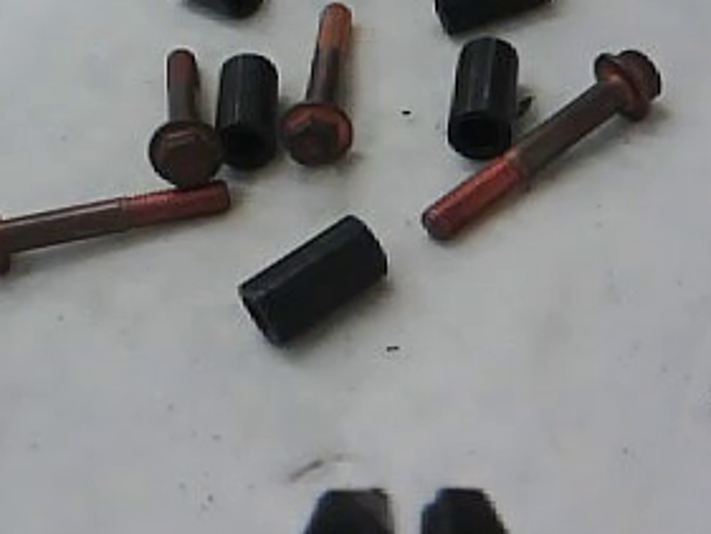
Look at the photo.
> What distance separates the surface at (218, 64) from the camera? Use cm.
~40.2cm
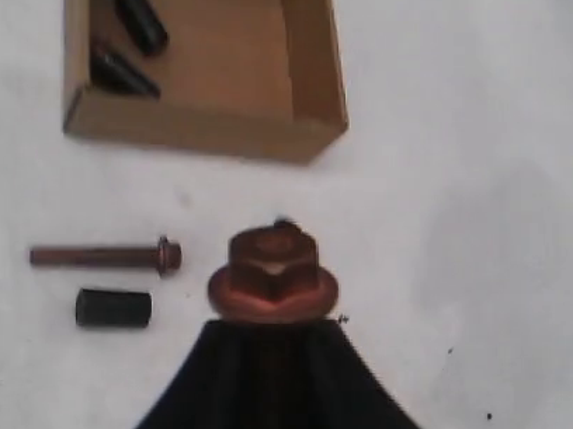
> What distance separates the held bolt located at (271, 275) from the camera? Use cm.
~10.1cm
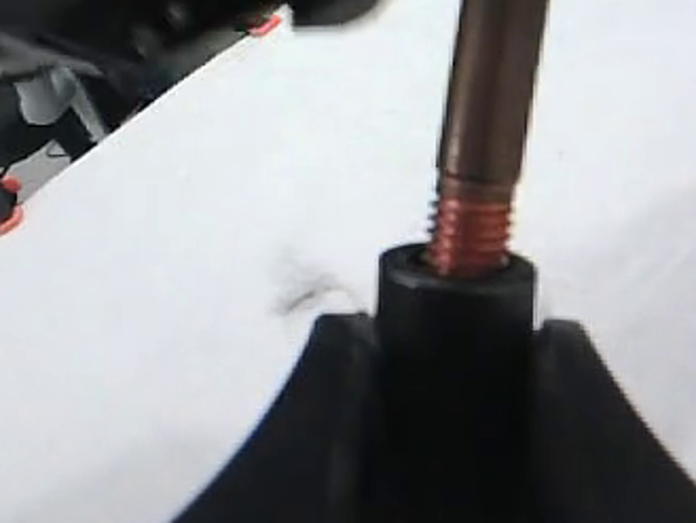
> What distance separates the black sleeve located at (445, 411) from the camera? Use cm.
~10.6cm
